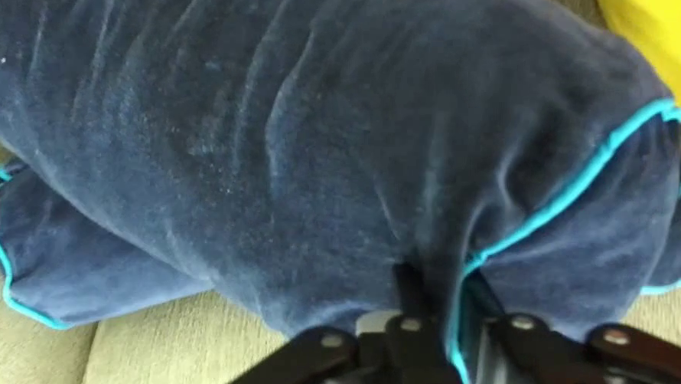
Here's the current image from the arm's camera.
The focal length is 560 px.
the spot at pixel x=249, y=347 depth beyond the blue cylindrical pillow located at x=273, y=117 (inches): 9.9
the spot at pixel x=14, y=293 depth beyond the spot at pixel x=426, y=105 (inches): 10.0
the spot at pixel x=390, y=199 depth beyond the spot at pixel x=597, y=372 (inches): 2.5
the blue cylindrical pillow located at x=273, y=117 → the spot at pixel x=249, y=347 length (inches): 11.6
3D dist the spot at pixel x=597, y=372 to the spot at pixel x=390, y=199 (inches): 3.0
d(the spot at pixel x=578, y=211, the spot at pixel x=476, y=326) (inches): 1.7
